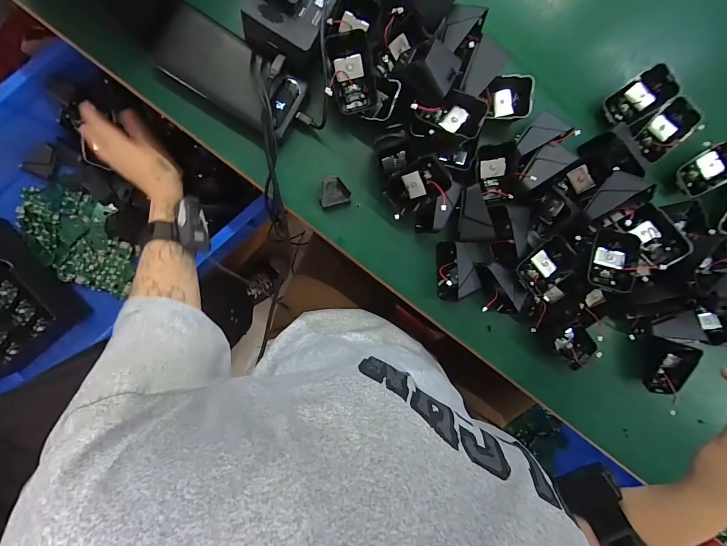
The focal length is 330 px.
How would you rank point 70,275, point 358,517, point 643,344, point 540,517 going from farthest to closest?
point 70,275 → point 643,344 → point 540,517 → point 358,517

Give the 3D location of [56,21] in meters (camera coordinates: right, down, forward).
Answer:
(-0.338, -0.276, 0.365)

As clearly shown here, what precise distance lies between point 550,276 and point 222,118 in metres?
0.42

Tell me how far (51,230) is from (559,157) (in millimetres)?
863

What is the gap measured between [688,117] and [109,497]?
60.5cm

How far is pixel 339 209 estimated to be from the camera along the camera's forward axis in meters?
0.39

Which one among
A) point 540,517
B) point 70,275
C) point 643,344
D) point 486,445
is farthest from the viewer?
point 70,275

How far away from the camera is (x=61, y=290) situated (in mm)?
647

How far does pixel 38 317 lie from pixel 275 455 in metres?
0.72

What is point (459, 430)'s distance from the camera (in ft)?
0.86

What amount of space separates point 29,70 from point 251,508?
0.74m

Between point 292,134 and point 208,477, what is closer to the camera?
point 208,477

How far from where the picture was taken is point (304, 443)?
19.6 centimetres

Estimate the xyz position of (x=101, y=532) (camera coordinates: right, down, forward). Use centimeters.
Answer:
(-10.6, 10.6, 13.5)

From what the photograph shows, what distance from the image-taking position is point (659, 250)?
37.2cm

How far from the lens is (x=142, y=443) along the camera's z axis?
0.18 meters

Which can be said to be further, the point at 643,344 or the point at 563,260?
the point at 643,344

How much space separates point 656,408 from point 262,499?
19.75 inches

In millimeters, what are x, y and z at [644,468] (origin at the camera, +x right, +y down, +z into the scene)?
(371, 258, 439)

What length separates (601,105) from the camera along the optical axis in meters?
0.41

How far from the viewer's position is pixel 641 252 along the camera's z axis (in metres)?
0.36

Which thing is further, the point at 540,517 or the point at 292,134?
the point at 292,134

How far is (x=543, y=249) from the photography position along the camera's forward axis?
1.267 ft
